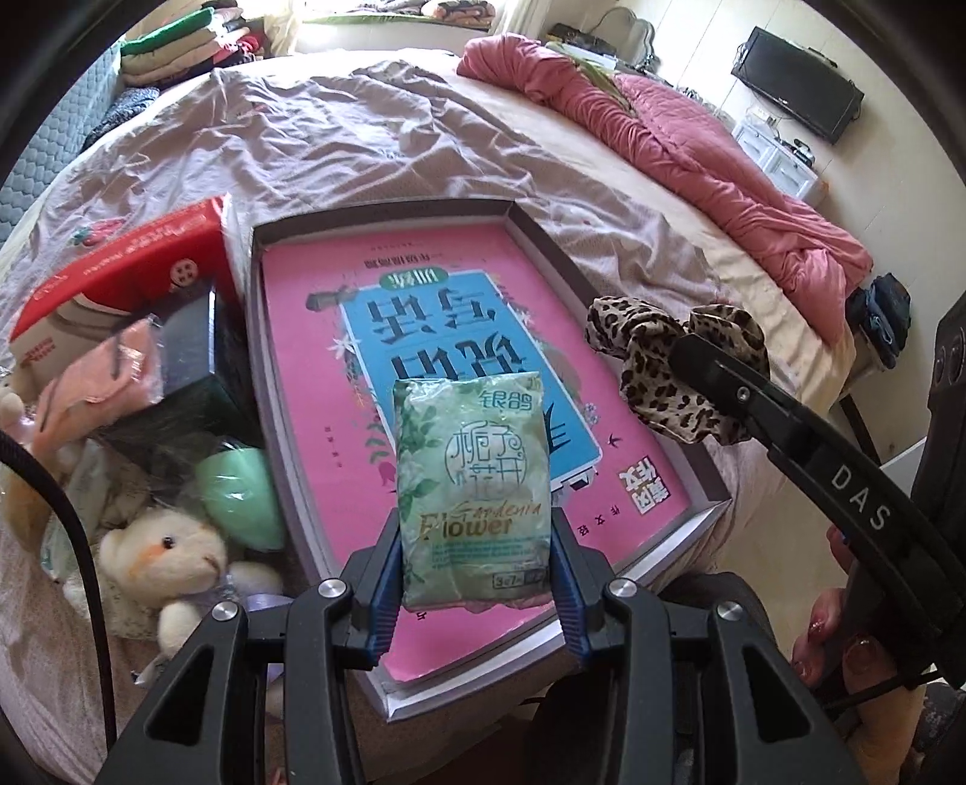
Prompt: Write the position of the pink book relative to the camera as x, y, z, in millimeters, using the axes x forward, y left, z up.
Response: (217, 119, 89)

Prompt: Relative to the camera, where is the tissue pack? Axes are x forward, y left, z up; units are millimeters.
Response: (101, 1, -18)

